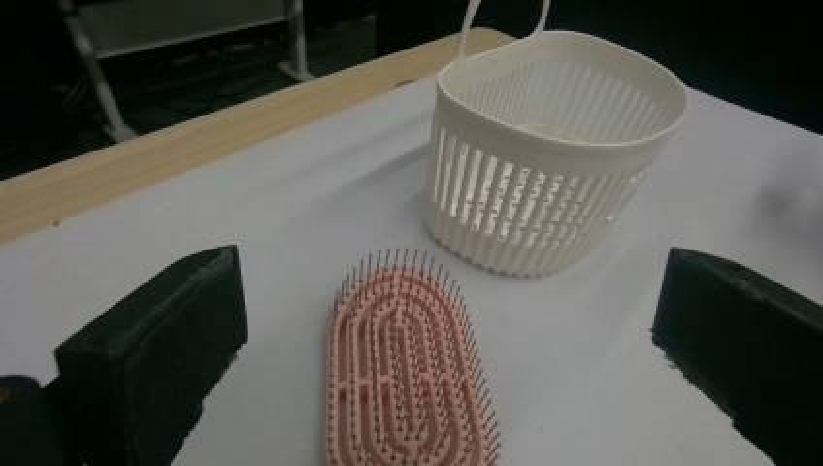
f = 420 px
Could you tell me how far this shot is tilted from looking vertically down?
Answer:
45°
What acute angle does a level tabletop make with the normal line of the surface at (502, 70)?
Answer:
2°
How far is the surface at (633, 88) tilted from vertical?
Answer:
17°
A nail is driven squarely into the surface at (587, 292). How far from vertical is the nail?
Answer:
0°
